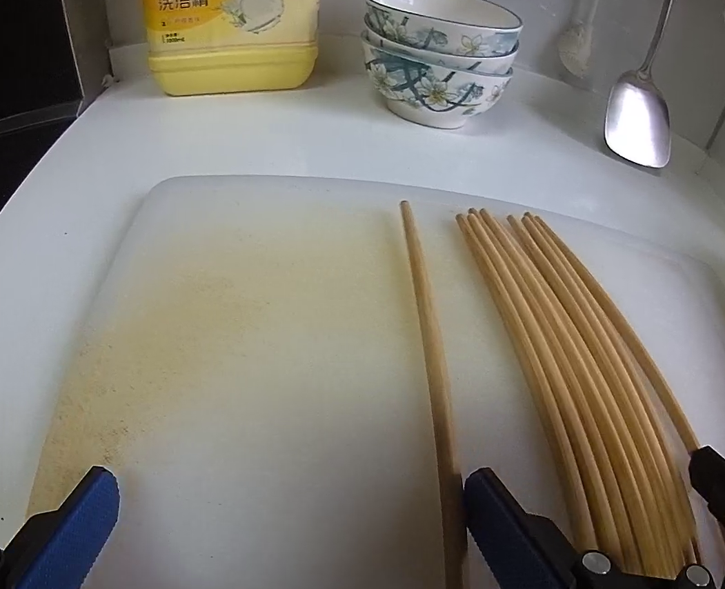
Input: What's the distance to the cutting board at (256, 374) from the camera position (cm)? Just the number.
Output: 13.1
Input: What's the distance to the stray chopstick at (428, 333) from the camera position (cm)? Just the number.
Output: 15.1
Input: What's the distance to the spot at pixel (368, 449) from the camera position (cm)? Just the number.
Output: 12.0
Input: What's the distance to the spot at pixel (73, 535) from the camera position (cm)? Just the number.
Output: 6.5
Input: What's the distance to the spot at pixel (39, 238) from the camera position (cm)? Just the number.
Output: 17.8
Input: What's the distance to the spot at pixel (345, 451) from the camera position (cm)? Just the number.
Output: 11.8
